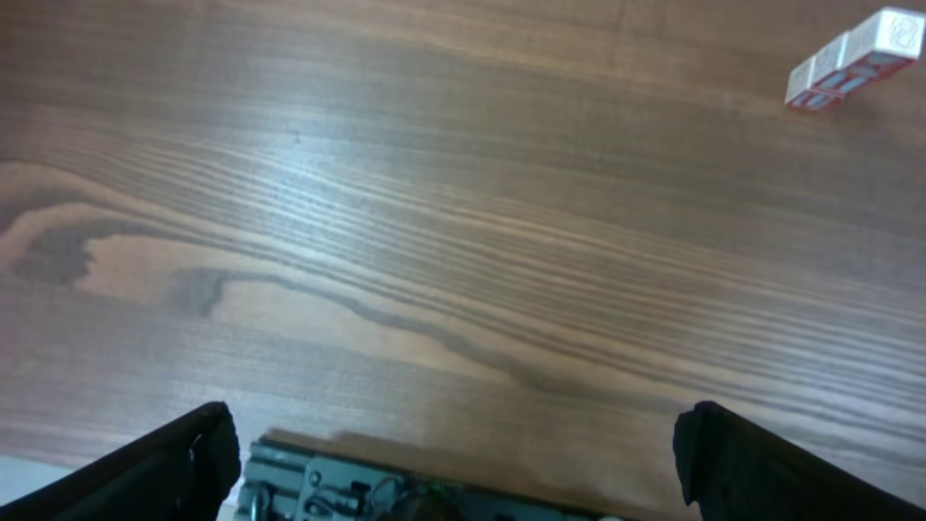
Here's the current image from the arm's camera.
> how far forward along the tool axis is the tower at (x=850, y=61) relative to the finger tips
298 millimetres ahead.
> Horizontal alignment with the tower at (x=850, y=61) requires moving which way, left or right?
Pretty sure it's right.
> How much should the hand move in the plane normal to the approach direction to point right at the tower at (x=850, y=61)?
Move the gripper 280 millimetres right and 54 millimetres up.
